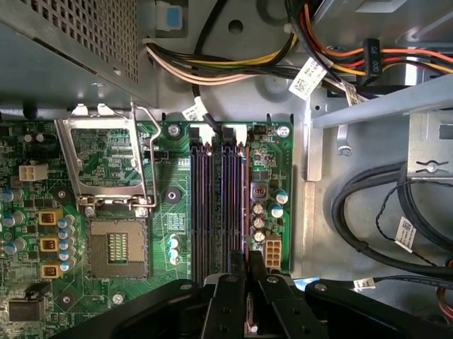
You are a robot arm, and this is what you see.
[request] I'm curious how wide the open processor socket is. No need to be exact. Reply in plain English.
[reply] Just about 4 cm.
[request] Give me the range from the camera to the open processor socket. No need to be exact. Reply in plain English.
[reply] 19 cm.
